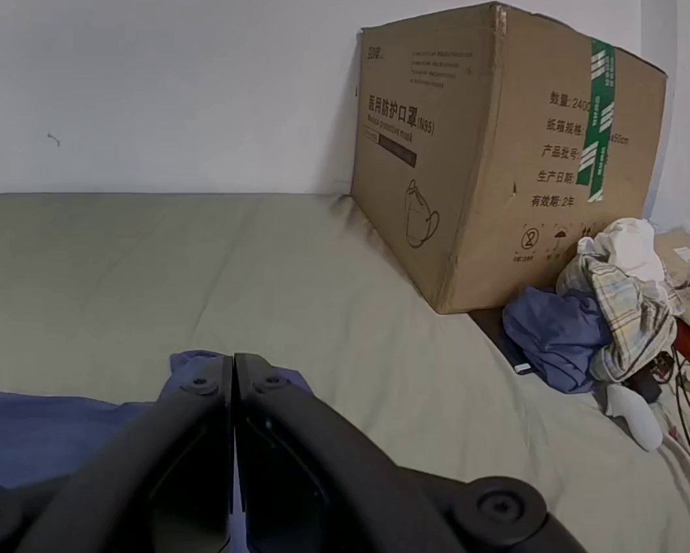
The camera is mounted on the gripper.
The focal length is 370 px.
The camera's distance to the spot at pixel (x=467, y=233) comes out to 22.8 inches.
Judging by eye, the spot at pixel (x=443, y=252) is 25.1 inches from the camera.
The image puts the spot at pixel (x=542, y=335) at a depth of 21.9 inches.
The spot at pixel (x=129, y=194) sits 36.0 inches from the camera.
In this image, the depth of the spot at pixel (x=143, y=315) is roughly 20.1 inches.
